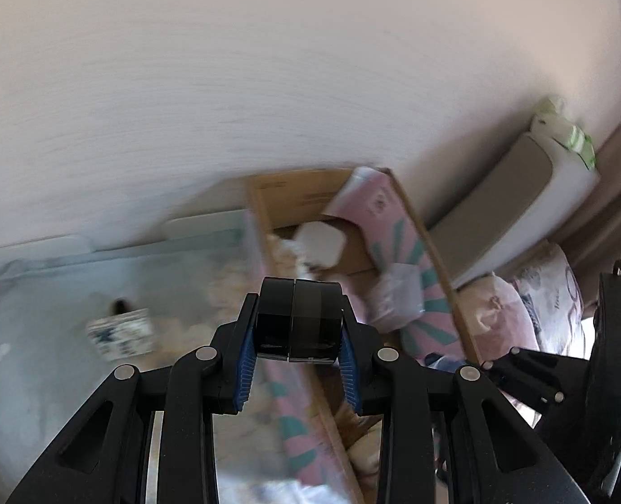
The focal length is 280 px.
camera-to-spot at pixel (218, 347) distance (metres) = 0.084
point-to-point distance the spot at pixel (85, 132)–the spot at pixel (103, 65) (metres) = 0.055
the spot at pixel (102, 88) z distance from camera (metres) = 0.115
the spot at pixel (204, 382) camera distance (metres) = 0.068
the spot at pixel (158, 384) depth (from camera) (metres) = 0.067
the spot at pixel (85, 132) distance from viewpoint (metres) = 0.133
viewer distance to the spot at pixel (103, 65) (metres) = 0.102
